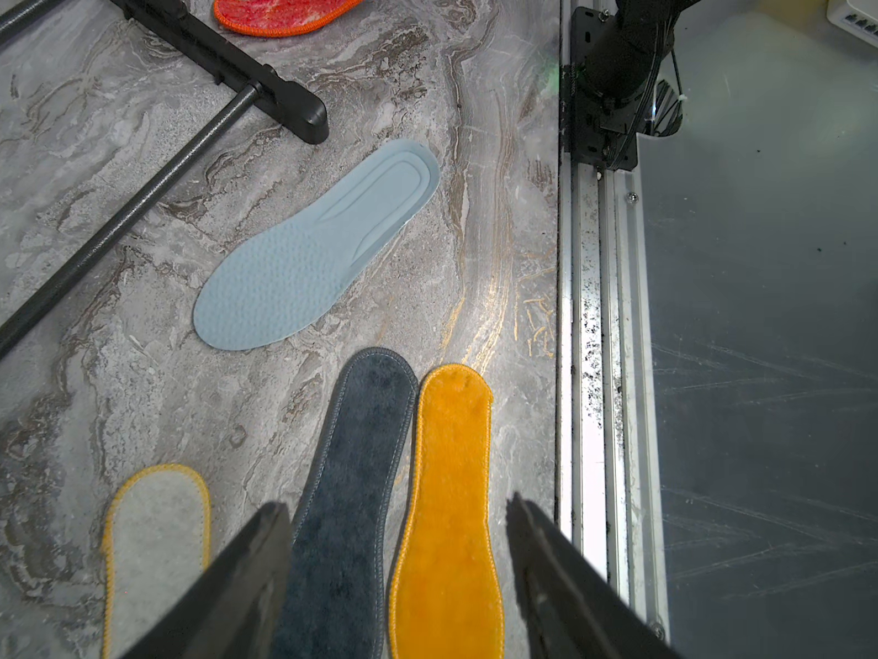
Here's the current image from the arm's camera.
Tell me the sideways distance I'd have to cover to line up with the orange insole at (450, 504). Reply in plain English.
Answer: Roughly 1.4 in to the right for the orange insole at (450, 504).
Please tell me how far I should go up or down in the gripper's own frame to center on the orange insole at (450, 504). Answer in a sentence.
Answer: The gripper's vertical error to the orange insole at (450, 504), expressed in its own frame, is 6.0 in down.
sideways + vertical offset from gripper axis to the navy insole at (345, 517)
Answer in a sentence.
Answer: To center the navy insole at (345, 517) on the tool axis, the gripper moves 1.6 in to the left and 5.9 in down.
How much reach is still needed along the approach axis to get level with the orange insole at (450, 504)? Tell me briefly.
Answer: Still 4.8 in.
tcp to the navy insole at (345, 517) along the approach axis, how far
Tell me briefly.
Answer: About 4.3 in along the axis.
